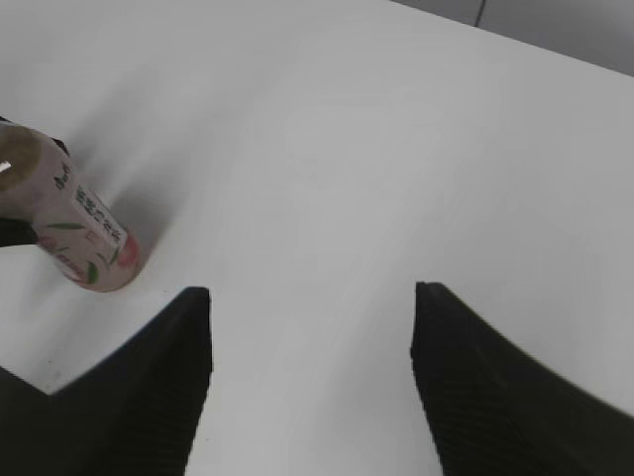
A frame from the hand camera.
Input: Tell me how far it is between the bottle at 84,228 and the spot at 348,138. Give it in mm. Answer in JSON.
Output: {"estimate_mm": 270}
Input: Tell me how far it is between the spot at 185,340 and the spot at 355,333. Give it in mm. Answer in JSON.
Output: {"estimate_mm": 341}
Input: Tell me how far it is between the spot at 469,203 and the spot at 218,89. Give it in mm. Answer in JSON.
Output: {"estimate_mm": 298}
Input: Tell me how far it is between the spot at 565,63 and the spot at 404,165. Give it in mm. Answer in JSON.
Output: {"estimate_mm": 222}
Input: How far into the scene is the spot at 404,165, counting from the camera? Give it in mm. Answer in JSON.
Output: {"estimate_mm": 494}
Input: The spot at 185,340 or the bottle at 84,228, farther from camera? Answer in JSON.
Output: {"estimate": "bottle at 84,228"}
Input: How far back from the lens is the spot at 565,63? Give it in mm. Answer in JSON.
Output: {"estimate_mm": 539}
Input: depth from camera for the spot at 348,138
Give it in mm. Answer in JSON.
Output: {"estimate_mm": 510}
